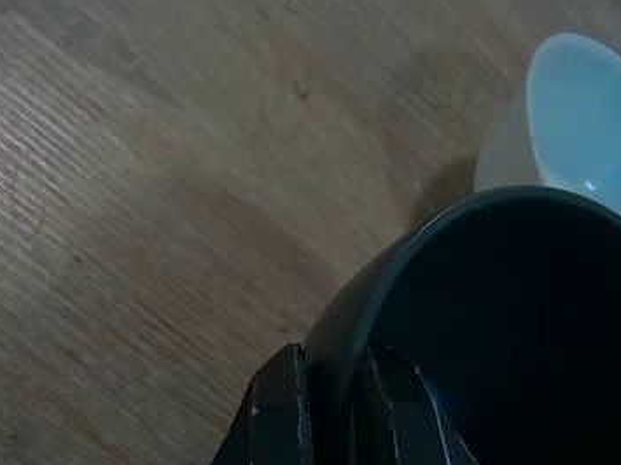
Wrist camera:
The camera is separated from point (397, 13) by 29.6 cm.
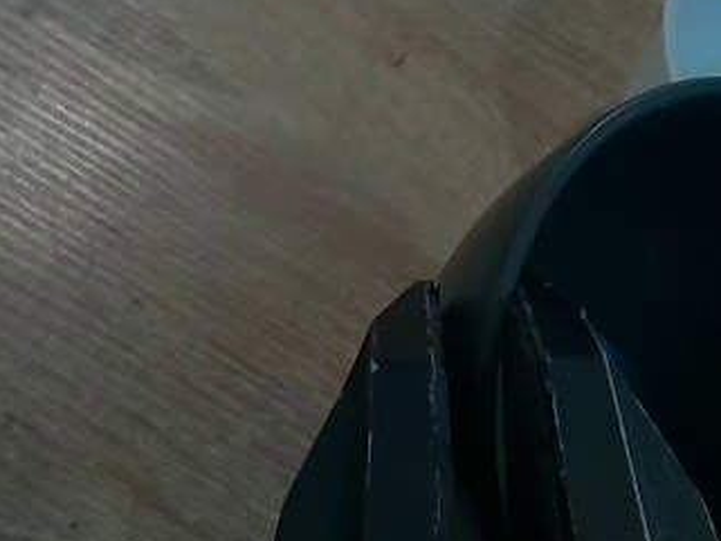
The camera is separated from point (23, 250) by 16.8 cm.
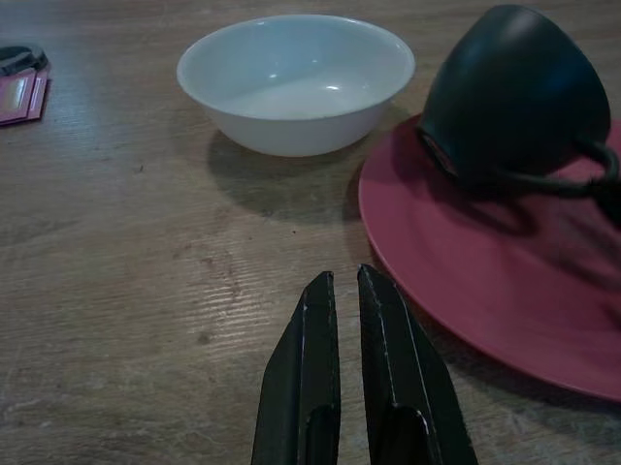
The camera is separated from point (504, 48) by 17.9 cm.
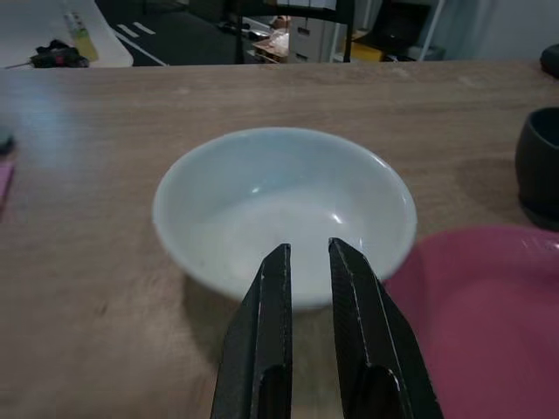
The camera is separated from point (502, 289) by 21.9 cm.
